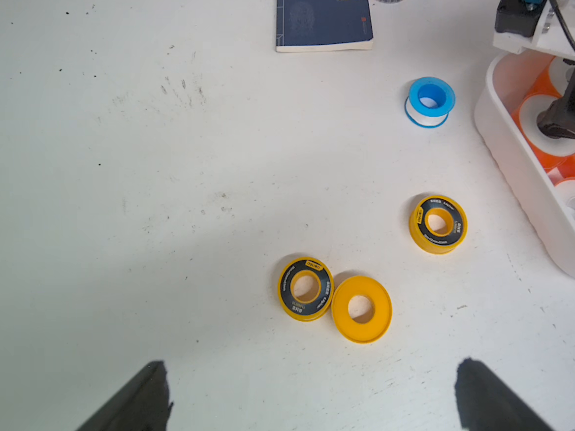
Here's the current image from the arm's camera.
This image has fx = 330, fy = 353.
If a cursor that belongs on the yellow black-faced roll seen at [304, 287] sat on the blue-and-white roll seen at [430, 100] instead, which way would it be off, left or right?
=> Right
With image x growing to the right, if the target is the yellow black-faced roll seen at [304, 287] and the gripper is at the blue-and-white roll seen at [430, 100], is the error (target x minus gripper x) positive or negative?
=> Negative
